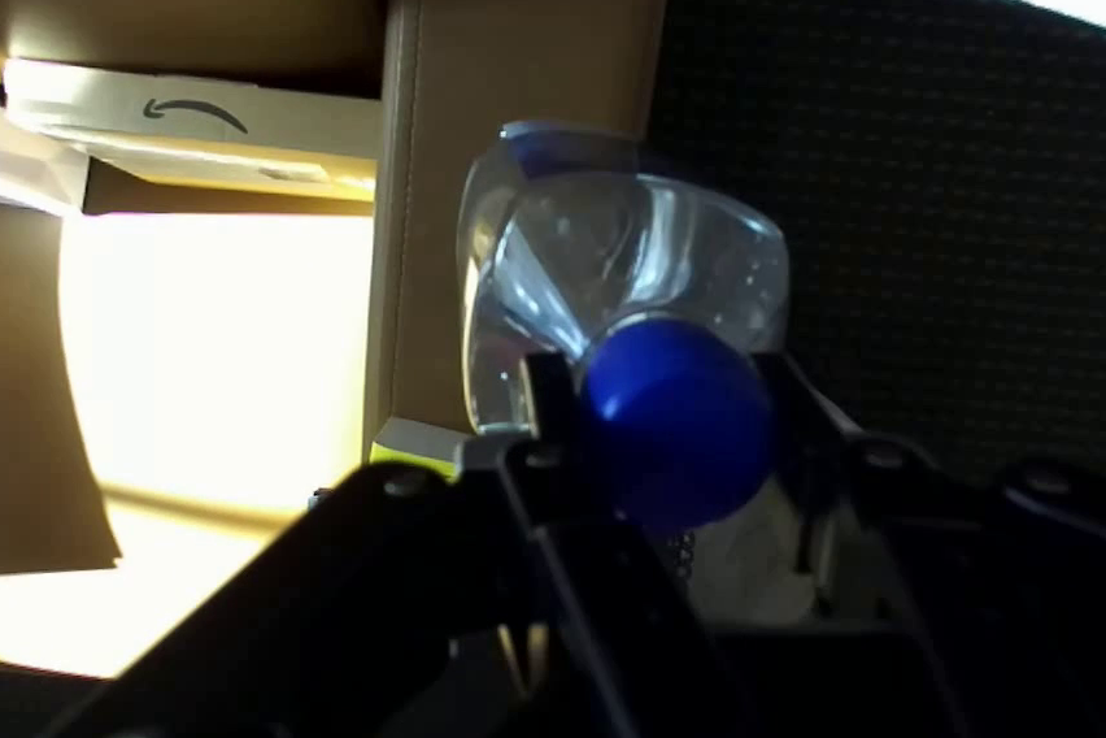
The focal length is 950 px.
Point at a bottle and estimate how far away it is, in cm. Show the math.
Position in the image: (622, 267)
Edge pixels: (464, 314), (781, 346)
Size in the image = √((781 - 464)² + (346 - 314)²) = 319 px
Physical size ≈ 6.2 cm
Depth = focal length × physical size / size in the image = 950 × 6.2 / 319 = 18.5 cm
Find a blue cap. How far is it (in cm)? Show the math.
Position in the image: (674, 400)
Edge pixels: (644, 321), (711, 521)
Size in the image = √((711 - 644)² + (521 - 321)²) = 211 px
Physical size ≈ 3.3 cm
Depth = focal length × physical size / size in the image = 950 × 3.3 / 211 = 14.9 cm
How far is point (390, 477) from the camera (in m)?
0.120
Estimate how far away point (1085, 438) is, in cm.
111.8
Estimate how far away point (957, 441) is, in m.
1.135
